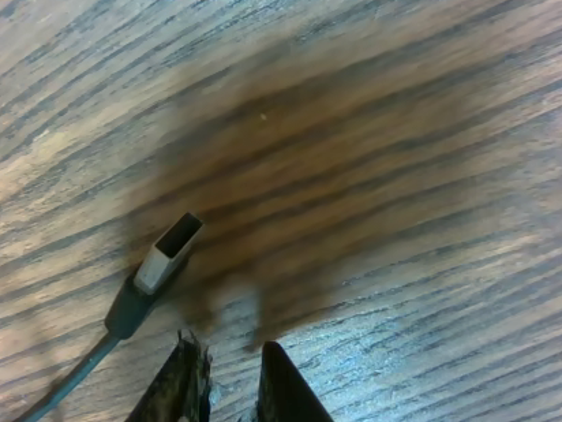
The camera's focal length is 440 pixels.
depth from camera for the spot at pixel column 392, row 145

Close to 91 mm.

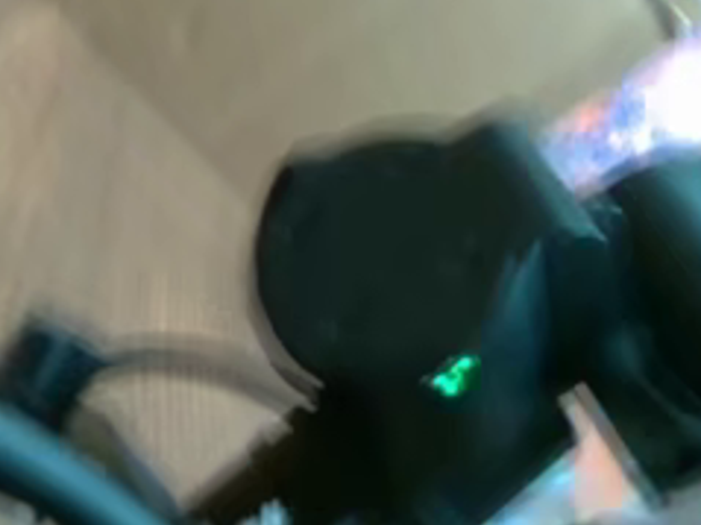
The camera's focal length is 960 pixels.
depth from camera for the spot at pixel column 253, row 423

Close to 661 mm.

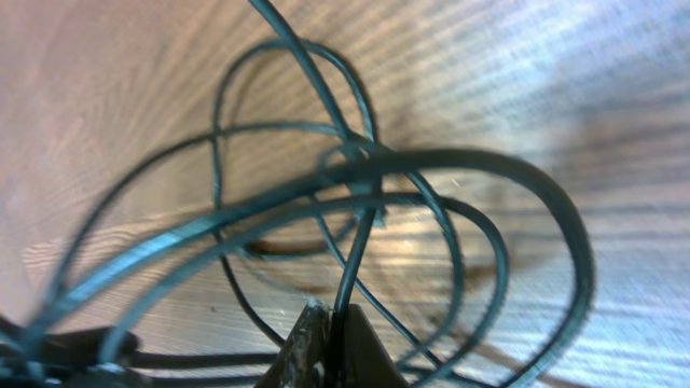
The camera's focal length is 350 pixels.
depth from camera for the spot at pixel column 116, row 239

Close to 375 mm.

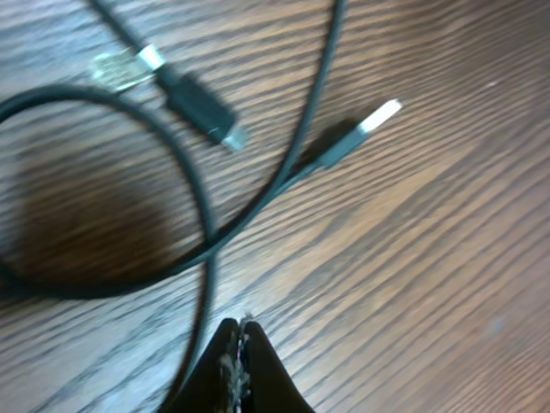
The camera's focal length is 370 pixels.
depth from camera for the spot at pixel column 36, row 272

Close to 103 mm.

